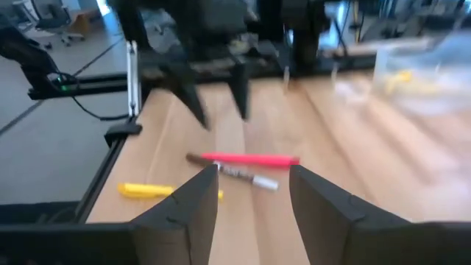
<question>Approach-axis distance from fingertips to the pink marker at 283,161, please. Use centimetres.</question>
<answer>~19.4 cm</answer>
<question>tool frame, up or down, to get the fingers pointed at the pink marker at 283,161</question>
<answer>down</answer>
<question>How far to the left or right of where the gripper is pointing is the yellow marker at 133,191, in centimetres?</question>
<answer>left by 13.3 cm</answer>
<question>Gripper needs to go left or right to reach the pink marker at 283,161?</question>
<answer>right</answer>
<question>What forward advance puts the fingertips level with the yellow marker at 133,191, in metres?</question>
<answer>~0.152 m</answer>
